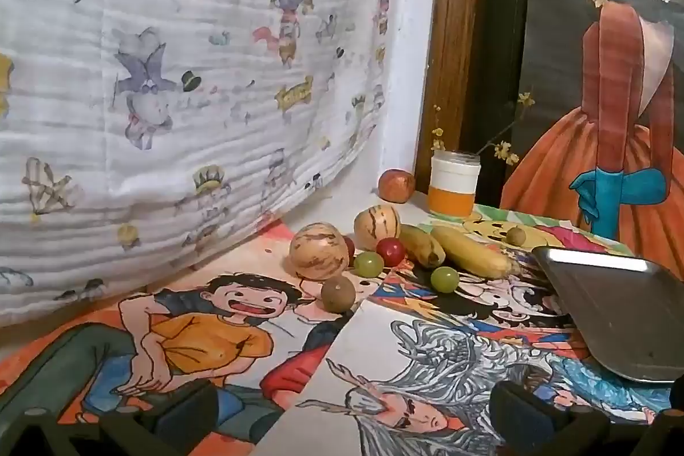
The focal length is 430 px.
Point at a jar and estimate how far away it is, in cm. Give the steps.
Position in the image: (454, 185)
Edges: (446, 215), (457, 152)
Span in pixels = √((457 − 446)² + (215 − 152)²) = 64 px
Actual span ≈ 10.6 cm
Depth = focal length × actual span ÷ span in pixels = 430 × 10.6 ÷ 64 = 71.2 cm
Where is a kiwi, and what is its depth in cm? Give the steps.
Position in the image: (339, 294)
Edges: (329, 278), (346, 311)
Span in pixels = √((346 − 329)² + (311 − 278)²) = 37 px
Actual span ≈ 2.7 cm
Depth = focal length × actual span ÷ span in pixels = 430 × 2.7 ÷ 37 = 31.4 cm
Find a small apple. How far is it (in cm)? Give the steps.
Position in the image: (397, 185)
Edges: (377, 185), (414, 187)
Span in pixels = √((414 − 377)² + (187 − 185)²) = 37 px
Actual span ≈ 6.5 cm
Depth = focal length × actual span ÷ span in pixels = 430 × 6.5 ÷ 37 = 75.5 cm
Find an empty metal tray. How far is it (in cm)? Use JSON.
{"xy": [648, 331], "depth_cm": 34.0}
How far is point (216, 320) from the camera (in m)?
0.28
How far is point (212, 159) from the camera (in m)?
0.29
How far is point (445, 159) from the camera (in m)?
0.66
